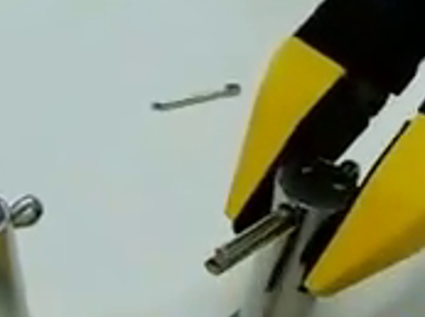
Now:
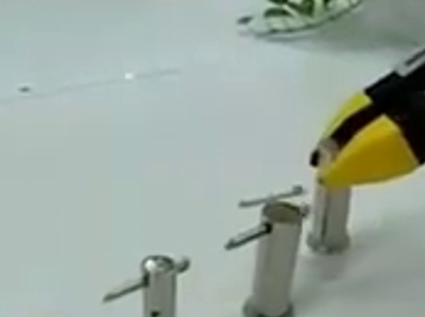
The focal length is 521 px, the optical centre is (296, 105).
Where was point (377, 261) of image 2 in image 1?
hidden
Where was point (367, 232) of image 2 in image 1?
hidden
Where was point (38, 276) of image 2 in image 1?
out of view
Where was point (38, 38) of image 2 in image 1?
out of view
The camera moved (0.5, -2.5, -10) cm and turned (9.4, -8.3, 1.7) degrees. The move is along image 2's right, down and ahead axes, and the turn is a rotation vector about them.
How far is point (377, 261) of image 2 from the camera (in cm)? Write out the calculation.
Same point in image 1: hidden, so can't triangulate
Estimated depth ≈ 31.5 cm
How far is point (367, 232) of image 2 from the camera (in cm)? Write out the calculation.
Same point in image 1: hidden, so can't triangulate
Estimated depth ≈ 34.7 cm
